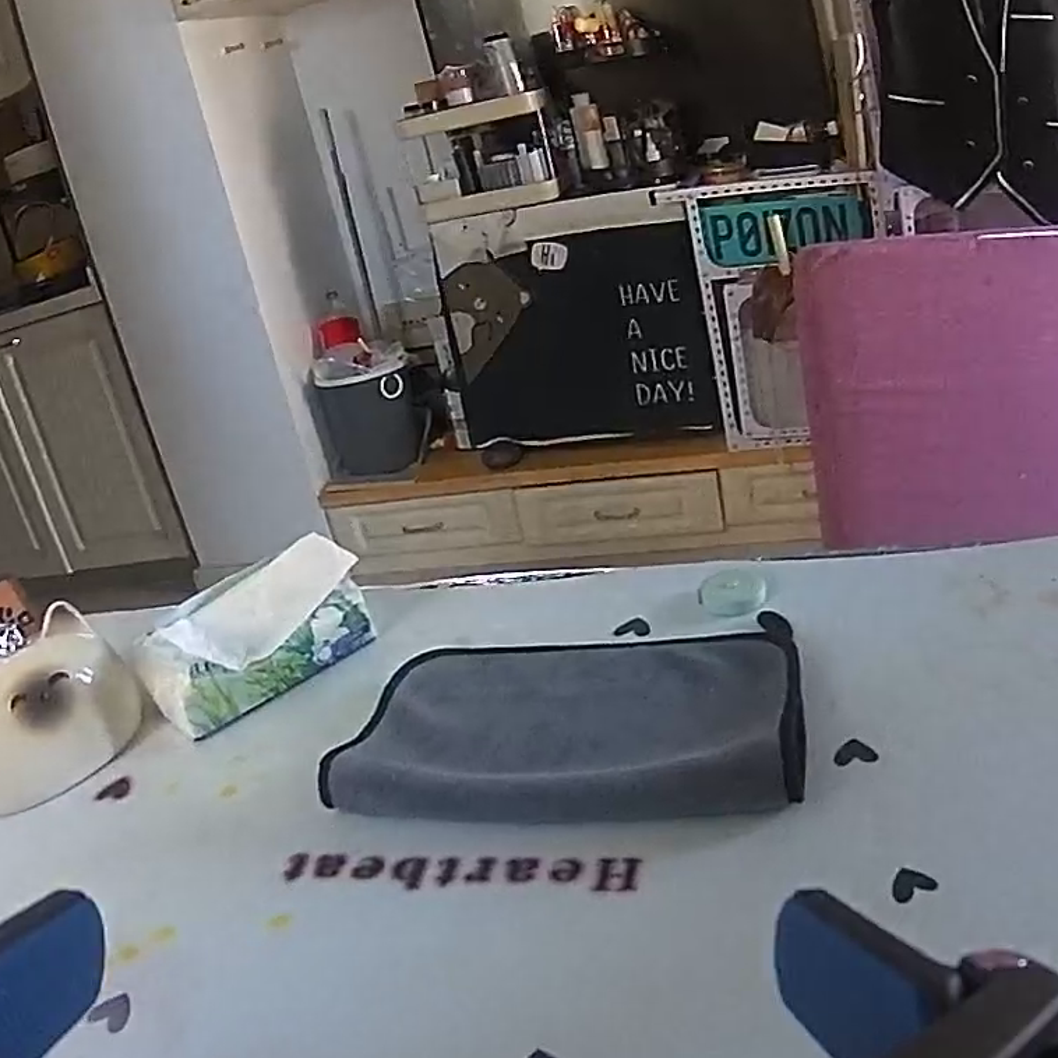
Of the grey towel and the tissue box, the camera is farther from the tissue box.
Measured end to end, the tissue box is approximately 0.18 meters.
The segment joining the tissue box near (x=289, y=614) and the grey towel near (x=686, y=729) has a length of 0.32 meters.
